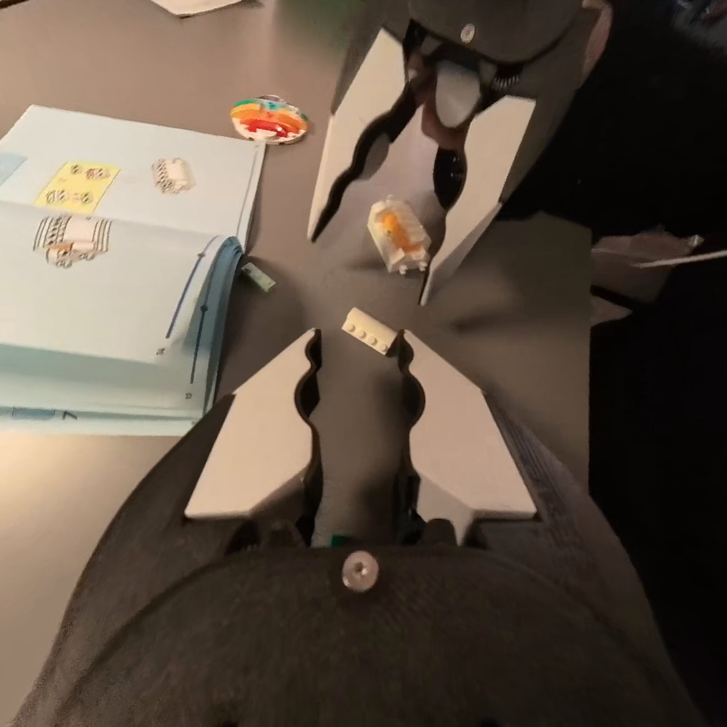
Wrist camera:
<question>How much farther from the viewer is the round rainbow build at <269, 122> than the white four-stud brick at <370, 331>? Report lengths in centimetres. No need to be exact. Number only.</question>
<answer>7</answer>
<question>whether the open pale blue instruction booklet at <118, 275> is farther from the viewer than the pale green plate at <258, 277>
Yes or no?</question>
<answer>No.</answer>
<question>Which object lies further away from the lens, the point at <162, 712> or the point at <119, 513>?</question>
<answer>point at <119, 513></answer>
